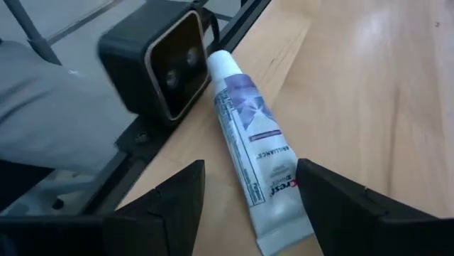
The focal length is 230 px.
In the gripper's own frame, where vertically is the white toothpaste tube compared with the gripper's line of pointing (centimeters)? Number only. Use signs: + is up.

1.3

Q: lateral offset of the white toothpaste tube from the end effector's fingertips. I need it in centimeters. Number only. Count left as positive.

0.1

